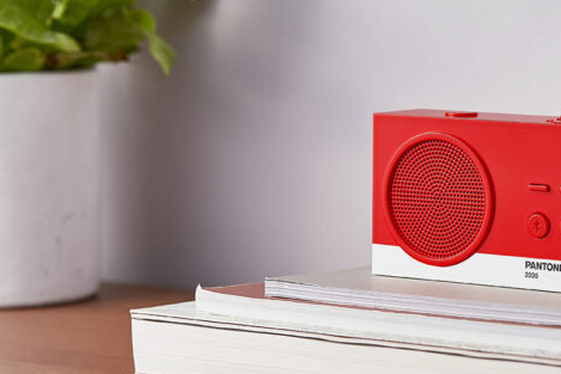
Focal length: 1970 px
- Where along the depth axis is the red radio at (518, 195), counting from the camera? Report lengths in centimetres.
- 91.3 centimetres
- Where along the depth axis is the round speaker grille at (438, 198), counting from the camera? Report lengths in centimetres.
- 94.1 centimetres
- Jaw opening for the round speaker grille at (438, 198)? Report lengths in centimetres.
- 6.3 centimetres
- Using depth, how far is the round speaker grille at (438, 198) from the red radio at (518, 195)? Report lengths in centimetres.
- 4.6 centimetres
